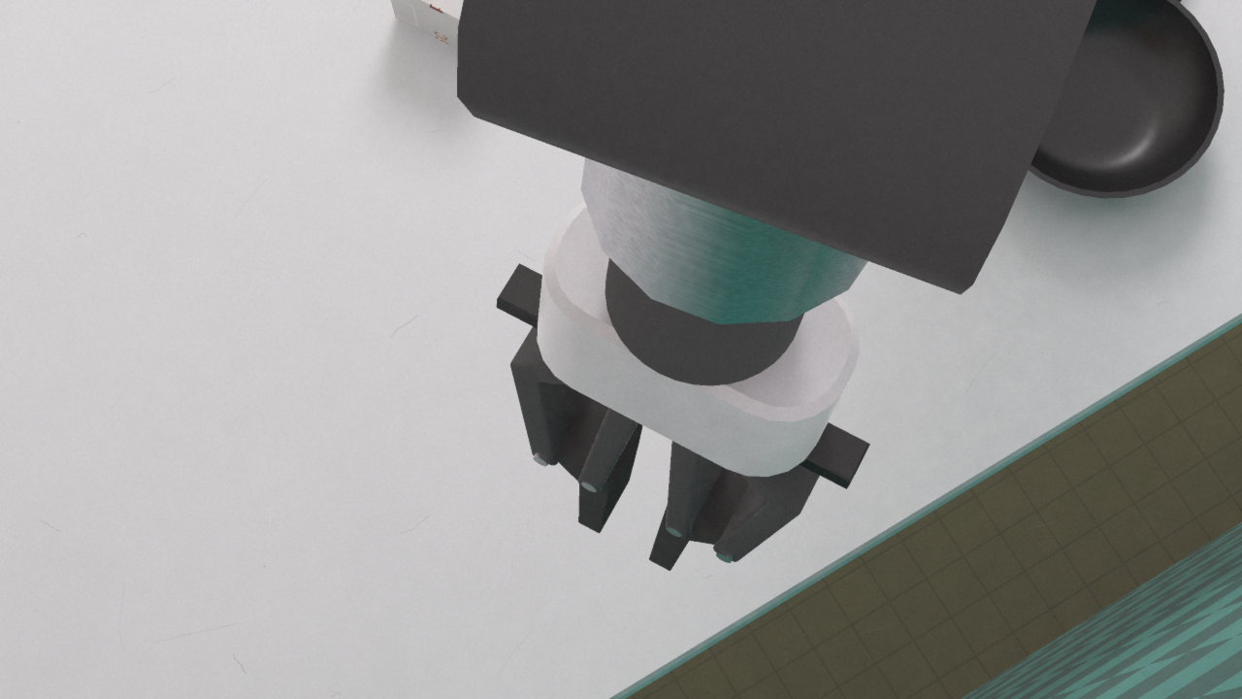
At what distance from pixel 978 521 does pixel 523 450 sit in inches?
30.90

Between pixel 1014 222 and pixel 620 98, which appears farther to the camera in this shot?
pixel 1014 222

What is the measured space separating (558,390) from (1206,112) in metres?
0.49

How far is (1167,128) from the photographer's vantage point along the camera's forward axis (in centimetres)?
87.7

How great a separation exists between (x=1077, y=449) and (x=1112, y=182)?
0.73 meters

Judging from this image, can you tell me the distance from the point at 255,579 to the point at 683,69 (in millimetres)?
605

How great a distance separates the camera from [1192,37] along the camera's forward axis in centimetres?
87.2

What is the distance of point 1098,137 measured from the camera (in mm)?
881

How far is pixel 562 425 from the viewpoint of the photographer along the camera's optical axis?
19.65 inches

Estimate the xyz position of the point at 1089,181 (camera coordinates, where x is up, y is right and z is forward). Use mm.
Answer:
(78, 217, 866)

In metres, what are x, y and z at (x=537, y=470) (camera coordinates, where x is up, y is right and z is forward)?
(-0.055, -0.038, 0.843)

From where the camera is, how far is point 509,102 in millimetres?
286

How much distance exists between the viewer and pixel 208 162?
880 mm

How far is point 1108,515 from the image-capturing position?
1548 mm

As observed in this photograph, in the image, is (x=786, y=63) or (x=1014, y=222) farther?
(x=1014, y=222)

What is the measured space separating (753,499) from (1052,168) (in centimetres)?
44.0

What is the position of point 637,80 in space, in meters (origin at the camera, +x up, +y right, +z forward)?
(0.039, 0.002, 0.271)

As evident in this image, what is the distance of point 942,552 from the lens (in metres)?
1.54

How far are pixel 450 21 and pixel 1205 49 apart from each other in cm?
35.1

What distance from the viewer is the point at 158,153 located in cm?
88.2

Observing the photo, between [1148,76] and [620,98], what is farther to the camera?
[1148,76]
